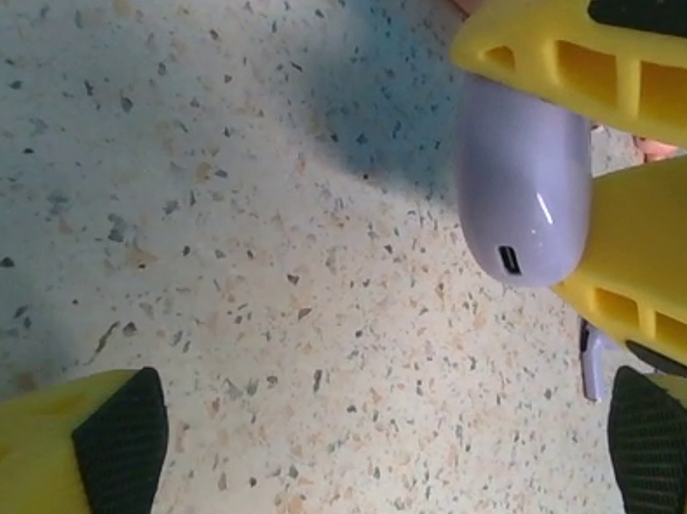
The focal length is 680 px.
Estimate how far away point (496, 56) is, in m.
0.114
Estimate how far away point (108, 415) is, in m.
0.080
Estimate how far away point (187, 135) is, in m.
0.121
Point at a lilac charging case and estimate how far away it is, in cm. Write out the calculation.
Pixel: (523, 147)
Edges: (518, 286), (527, 95)
Size in pixels = sqrt((527 - 518)^2 + (286 - 95)^2) = 191 px
True size: about 3.5 cm
Distance from the camera = focal length * true size / size in pixels = 680 * 3.5 / 191 = 12.5 cm
